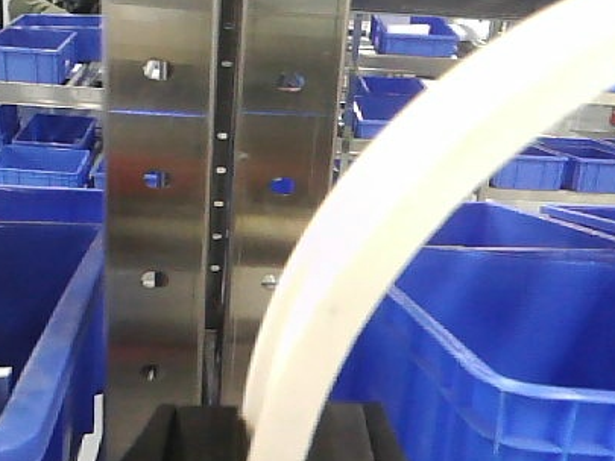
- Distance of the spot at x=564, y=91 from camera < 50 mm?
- No
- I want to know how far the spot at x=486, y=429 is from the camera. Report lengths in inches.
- 13.7 in
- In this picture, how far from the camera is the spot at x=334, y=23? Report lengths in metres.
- 0.326 m
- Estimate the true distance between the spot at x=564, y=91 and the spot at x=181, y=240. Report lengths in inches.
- 10.4 in
